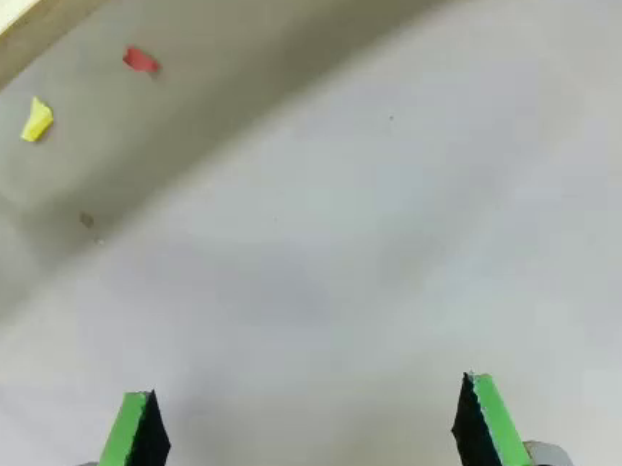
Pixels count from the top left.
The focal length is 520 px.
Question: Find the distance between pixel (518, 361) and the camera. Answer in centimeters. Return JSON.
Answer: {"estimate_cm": 22.4}

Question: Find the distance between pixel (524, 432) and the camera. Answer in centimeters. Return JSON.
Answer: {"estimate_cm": 21.9}

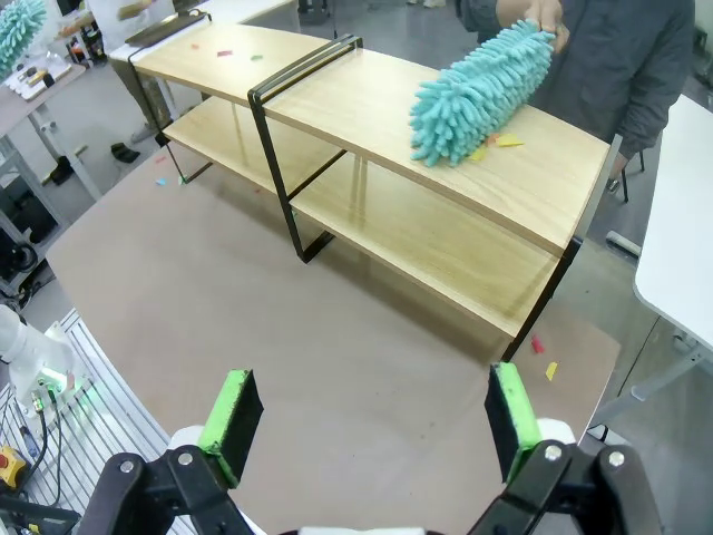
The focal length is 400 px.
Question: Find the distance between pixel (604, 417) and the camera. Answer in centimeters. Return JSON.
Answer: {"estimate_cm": 112.5}

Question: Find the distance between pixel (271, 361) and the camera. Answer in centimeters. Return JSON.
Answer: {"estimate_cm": 65.0}

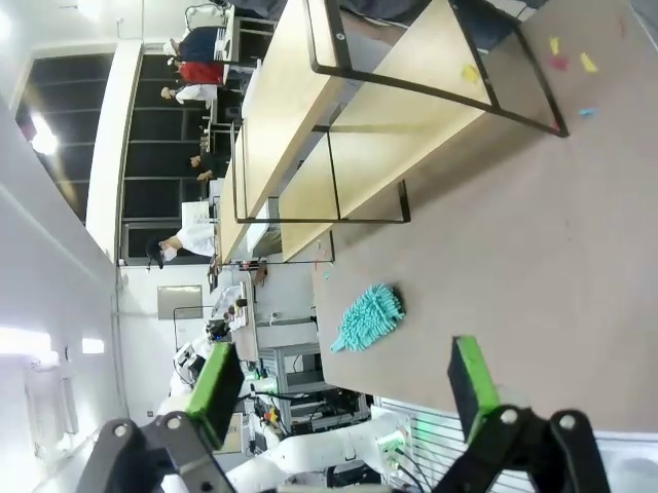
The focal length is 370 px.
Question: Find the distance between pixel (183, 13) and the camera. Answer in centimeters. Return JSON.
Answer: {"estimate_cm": 431.4}

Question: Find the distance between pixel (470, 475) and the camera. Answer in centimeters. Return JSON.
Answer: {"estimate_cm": 7.2}

